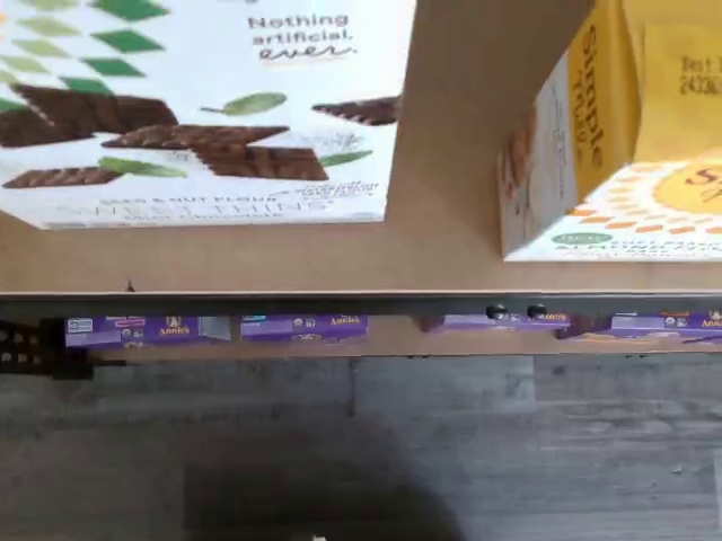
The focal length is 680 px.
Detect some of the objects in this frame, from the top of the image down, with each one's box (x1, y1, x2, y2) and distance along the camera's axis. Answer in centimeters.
yellow cracker box: [498, 0, 722, 261], 16.0 cm
white snack box: [0, 0, 415, 229], 14.6 cm
purple box: [557, 312, 722, 343], 74.0 cm
purple box: [421, 313, 570, 332], 73.6 cm
purple box: [240, 314, 369, 343], 73.2 cm
purple box: [65, 316, 231, 348], 72.6 cm

